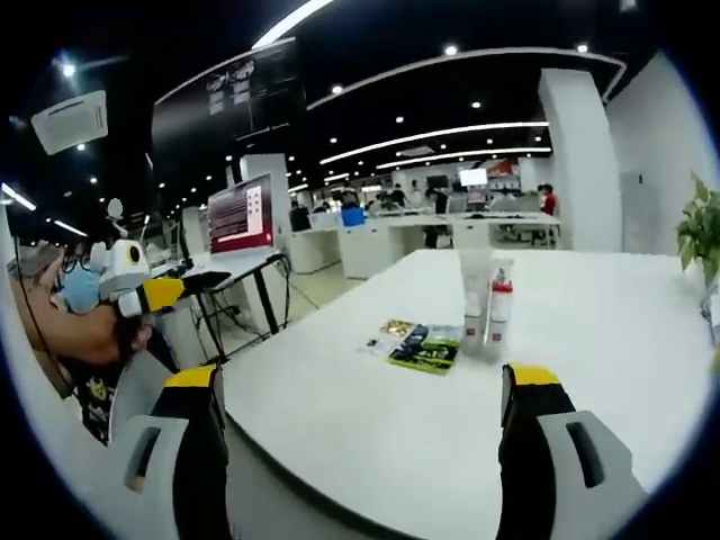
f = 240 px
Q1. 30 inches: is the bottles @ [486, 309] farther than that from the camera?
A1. No

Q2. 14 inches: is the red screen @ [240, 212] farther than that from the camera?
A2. Yes

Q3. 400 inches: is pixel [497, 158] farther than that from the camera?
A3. No

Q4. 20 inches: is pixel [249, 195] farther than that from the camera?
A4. Yes

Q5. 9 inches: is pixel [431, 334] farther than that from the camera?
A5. Yes

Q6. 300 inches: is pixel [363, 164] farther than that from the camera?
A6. No

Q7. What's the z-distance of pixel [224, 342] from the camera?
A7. That's 73.3 inches.

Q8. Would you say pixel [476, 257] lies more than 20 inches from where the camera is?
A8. No

